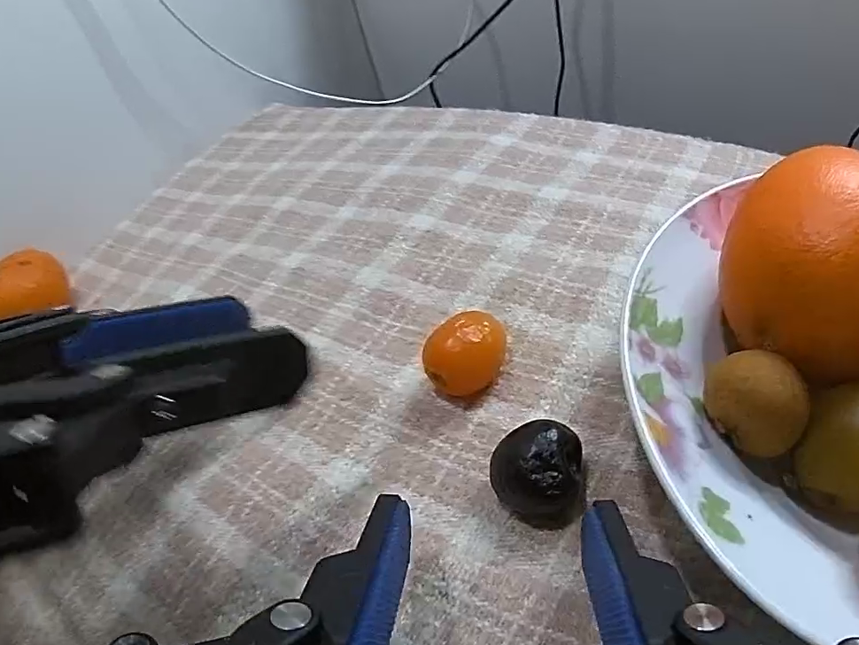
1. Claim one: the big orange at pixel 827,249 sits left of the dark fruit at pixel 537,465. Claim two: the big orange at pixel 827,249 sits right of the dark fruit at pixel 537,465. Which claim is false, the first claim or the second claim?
the first claim
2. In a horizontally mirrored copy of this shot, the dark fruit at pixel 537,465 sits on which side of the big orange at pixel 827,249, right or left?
right
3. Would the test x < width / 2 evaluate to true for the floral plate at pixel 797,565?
no
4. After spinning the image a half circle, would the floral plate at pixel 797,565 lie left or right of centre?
left
